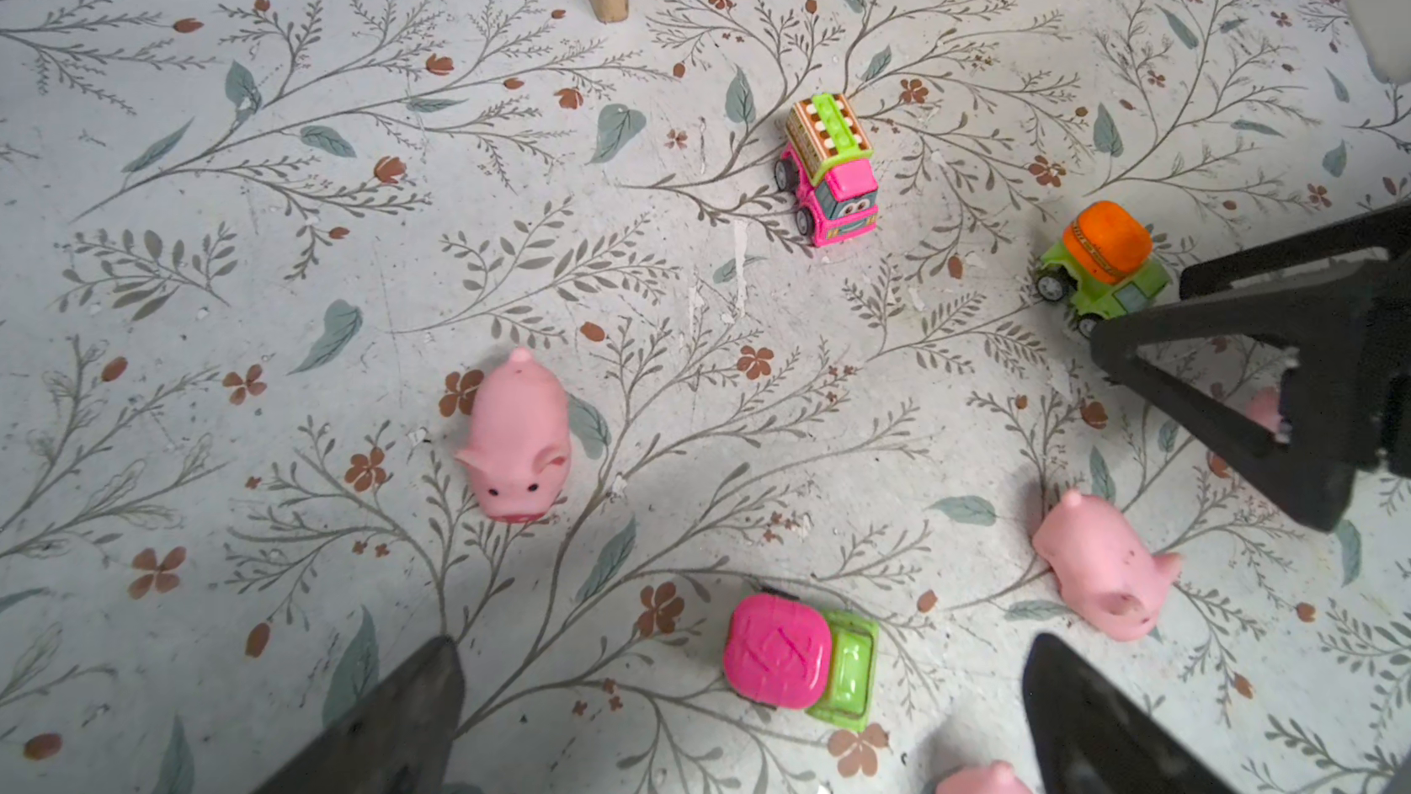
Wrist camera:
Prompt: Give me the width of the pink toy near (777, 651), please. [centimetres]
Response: 2.8 cm

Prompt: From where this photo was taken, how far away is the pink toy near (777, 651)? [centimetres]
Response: 15.5 cm

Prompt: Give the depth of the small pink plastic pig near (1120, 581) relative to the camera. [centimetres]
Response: 18.7 cm

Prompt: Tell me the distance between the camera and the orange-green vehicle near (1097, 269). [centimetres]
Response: 23.0 cm

